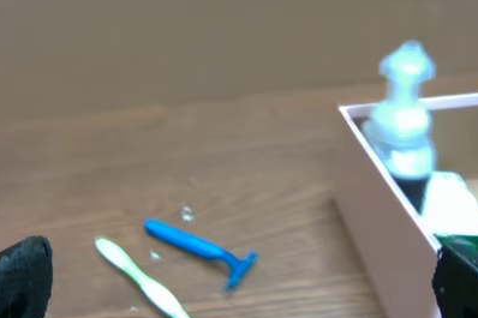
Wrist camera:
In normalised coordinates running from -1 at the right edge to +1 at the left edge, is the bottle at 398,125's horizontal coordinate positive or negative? Negative.
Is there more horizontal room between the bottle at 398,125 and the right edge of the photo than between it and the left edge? No.
